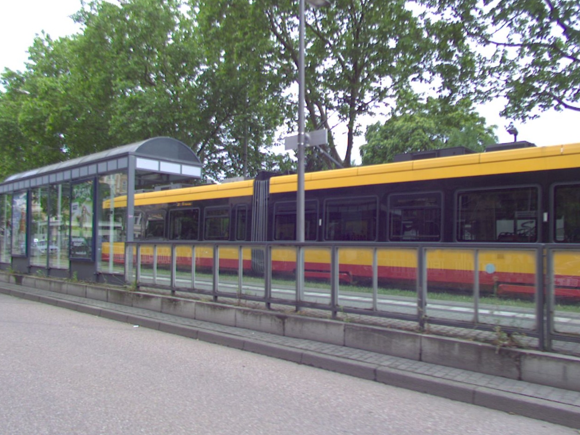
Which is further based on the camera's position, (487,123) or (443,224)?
(487,123)

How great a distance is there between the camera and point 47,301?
10.2 m

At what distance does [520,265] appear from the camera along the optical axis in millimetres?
9633

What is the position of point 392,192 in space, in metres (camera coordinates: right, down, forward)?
(2.62, -0.63, 11.77)

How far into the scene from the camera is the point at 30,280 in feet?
40.4

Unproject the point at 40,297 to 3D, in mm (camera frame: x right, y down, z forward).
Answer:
(-5603, 1755, 10555)

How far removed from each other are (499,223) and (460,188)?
2.70 meters

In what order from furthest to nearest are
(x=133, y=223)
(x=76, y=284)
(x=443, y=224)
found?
(x=443, y=224) > (x=76, y=284) > (x=133, y=223)

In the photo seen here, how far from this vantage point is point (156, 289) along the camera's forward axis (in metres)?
8.46

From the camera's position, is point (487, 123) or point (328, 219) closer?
point (328, 219)

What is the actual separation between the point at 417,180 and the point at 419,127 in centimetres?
3367

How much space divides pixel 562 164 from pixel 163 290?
8.16 m

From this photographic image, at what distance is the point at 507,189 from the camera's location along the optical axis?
12138 mm

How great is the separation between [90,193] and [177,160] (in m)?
2.11

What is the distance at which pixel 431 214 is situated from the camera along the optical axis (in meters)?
13.6

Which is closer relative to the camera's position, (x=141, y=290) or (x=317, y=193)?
(x=141, y=290)

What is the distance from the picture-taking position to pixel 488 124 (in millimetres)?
48607

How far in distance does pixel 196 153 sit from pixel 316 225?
4983 mm

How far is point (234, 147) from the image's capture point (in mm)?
33815

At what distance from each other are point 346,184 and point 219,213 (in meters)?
8.88

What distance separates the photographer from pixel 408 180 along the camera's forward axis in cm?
1149

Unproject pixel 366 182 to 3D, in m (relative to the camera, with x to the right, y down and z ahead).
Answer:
(2.03, -0.92, 12.32)

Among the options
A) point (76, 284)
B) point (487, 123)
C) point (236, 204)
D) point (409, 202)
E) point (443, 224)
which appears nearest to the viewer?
point (76, 284)
